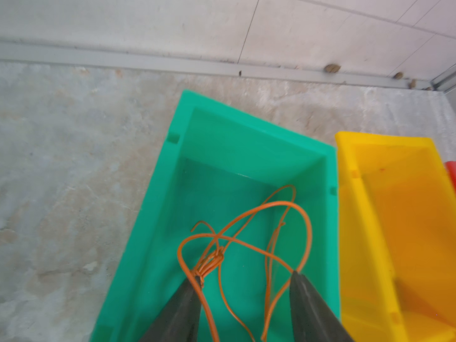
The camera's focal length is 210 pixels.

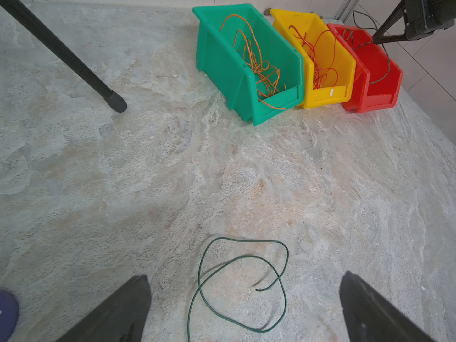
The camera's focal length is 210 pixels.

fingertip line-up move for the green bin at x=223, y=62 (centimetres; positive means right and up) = -3, +7
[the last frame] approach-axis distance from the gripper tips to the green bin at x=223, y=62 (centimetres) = 28
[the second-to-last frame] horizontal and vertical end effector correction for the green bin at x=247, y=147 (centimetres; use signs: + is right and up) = +0, +2
